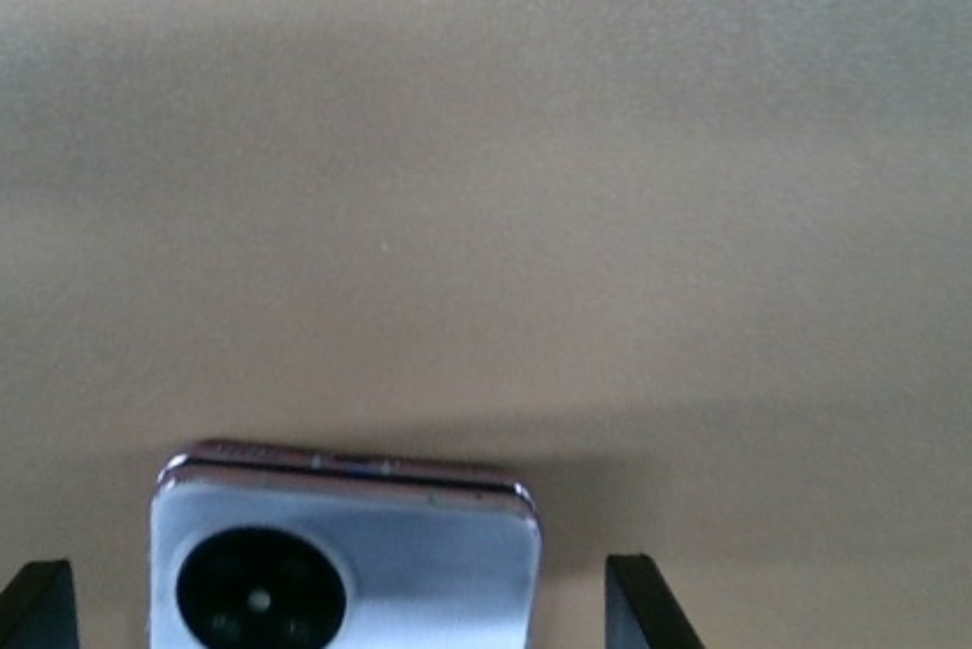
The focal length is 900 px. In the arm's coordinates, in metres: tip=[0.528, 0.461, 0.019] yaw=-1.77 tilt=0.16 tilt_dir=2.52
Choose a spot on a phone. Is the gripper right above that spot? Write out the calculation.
Phone: pixel (345, 596)
Going straight down, the gripper lands at: (342, 567)
Offset right in the picture ≈ 0.000 m
Offset up in the picture ≈ -0.006 m
Picture right, in the arm's axes = (cos(yaw), sin(yaw)) = (cos(-1.77), sin(-1.77)) = (-0.198, -0.980)
Picture up, in the arm's axes = (-sin(yaw), cos(yaw)) = (0.980, -0.198)
Move = offset right * picture right + offset up * picture up = 0.000 * (-0.198, -0.980) + (-0.006) * (0.980, -0.198) = (-0.006, 0.001) m
Goal = tip + move = (0.528, 0.461) + (-0.006, 0.001) = (0.522, 0.462) m
Distance to move = sqrt((-0.006)^2 + 0.001^2) = 0.006 m
Lined up (within 0.02 m)? 0.006 < 0.02, so yes
